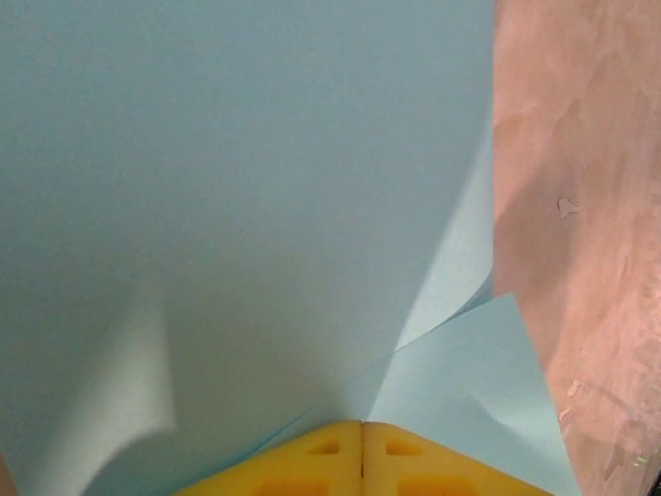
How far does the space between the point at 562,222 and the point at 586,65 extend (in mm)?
46

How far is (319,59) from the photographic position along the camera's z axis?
78 mm

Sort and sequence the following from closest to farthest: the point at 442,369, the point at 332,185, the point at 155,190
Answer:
the point at 155,190 → the point at 332,185 → the point at 442,369

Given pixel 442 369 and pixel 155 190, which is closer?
pixel 155 190

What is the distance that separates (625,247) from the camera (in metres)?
0.20

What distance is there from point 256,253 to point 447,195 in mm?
48

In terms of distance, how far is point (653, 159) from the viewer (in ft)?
0.69

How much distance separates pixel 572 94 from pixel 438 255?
0.07 m

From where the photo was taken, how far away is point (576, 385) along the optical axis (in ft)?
0.61

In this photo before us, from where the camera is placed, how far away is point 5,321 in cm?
5.5

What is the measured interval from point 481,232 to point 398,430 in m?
0.05

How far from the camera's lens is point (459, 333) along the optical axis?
11.1 cm

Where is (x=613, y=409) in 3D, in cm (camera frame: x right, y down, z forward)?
(12.9, 7.3, 22.8)

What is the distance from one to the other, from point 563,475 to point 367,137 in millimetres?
110

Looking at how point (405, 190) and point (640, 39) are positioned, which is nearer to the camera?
point (405, 190)

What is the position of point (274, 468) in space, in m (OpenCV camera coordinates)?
(-0.008, 0.031, 0.074)

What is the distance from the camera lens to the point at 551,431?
127 mm

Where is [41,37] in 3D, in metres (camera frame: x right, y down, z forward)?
(-0.029, -0.021, 0.053)

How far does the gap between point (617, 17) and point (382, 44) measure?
115mm

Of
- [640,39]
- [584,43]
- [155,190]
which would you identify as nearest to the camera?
[155,190]

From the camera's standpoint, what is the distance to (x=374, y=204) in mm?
92

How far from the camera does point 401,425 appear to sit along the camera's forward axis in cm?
10.2

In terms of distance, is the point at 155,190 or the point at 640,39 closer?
the point at 155,190
